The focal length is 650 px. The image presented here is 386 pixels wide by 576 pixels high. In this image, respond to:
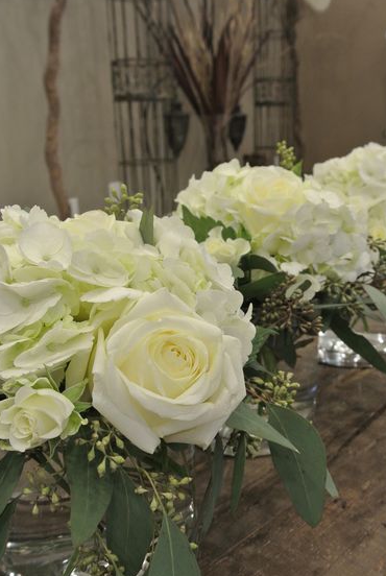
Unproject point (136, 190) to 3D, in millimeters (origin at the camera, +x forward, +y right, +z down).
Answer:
(3804, -329, -564)

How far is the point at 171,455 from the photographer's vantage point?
0.51m

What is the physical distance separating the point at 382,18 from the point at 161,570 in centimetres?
516

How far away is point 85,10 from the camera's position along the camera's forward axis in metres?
3.46

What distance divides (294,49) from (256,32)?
0.41 m

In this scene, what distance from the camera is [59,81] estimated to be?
3412 mm

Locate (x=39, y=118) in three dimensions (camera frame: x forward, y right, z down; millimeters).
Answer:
(3299, -767, -845)

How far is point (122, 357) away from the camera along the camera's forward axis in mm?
426

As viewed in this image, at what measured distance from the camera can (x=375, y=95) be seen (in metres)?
5.04

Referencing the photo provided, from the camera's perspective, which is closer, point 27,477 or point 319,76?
point 27,477

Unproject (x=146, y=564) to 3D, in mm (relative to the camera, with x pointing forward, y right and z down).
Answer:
(497, -36, 212)

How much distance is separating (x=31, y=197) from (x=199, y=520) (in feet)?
9.92

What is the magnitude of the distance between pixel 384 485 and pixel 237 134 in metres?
3.71

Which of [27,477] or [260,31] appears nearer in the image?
[27,477]

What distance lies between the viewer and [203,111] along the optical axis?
397 cm

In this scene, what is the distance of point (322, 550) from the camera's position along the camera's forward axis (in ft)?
2.12

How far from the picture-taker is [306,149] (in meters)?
5.47

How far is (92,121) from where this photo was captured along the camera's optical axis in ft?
11.8

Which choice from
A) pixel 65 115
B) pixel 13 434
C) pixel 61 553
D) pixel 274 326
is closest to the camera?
pixel 13 434

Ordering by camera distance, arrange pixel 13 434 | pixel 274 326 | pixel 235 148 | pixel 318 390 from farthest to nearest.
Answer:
pixel 235 148
pixel 318 390
pixel 274 326
pixel 13 434

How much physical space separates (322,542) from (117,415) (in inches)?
13.6

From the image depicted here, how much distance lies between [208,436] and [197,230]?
0.38 meters

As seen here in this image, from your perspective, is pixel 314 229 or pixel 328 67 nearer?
pixel 314 229
